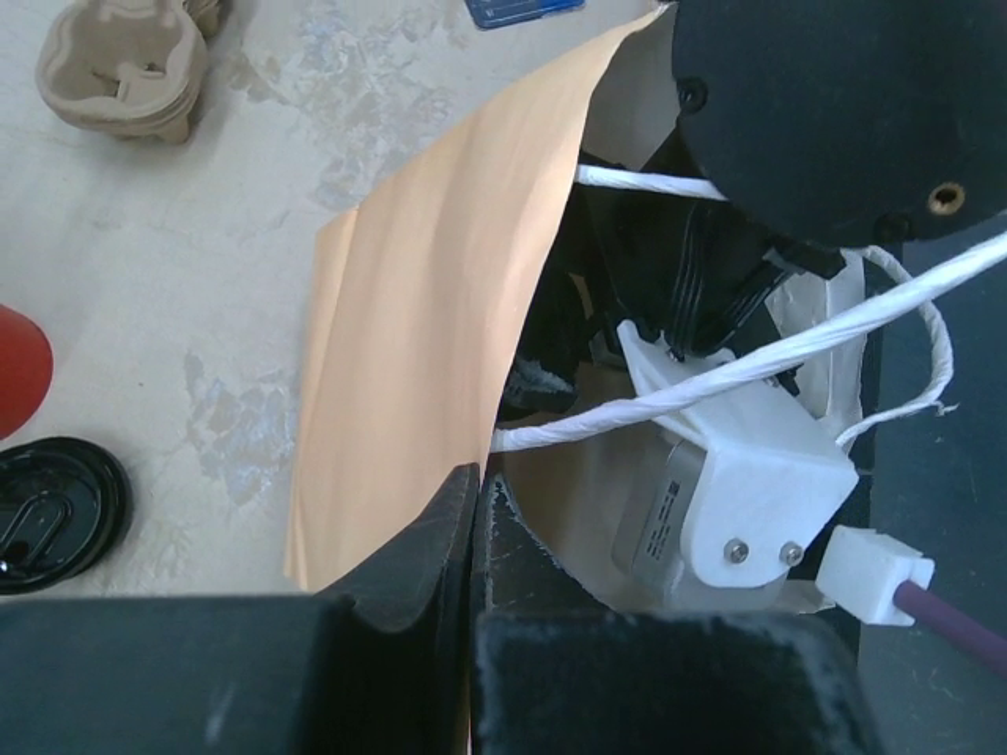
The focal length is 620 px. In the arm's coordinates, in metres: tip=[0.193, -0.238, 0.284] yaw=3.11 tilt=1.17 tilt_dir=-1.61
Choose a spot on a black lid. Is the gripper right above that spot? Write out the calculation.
Black lid: at (65, 488)
Where the gripper would land: (479, 483)
Offset right in the picture ≈ -0.265 m
Offset up in the picture ≈ 0.036 m
Picture right, in the arm's axes = (cos(yaw), sin(yaw)) = (cos(3.11), sin(3.11)) = (-1.000, 0.032)
Picture up, in the arm's axes = (-sin(yaw), cos(yaw)) = (-0.032, -1.000)
Move = offset right × picture right + offset up × picture up = -0.265 × (-1.000, 0.032) + 0.036 × (-0.032, -1.000) = (0.264, -0.044) m
New position = tip + move = (0.193, -0.238) + (0.264, -0.044) = (0.457, -0.282) m
Distance to move = √(0.264² + (-0.044)²) = 0.268 m
Lined up (within 0.02 m)? 0.268 ≥ 0.02, so no
